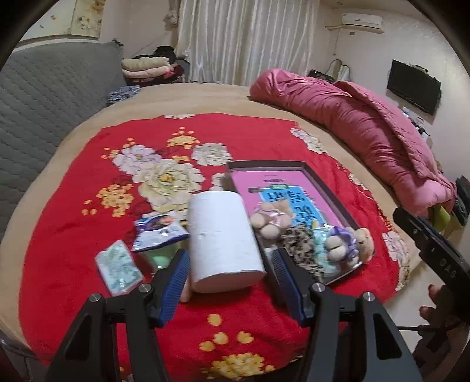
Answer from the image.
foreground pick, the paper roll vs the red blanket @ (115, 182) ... The paper roll.
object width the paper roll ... 8 cm.
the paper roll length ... 14 cm.
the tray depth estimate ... 41 cm.
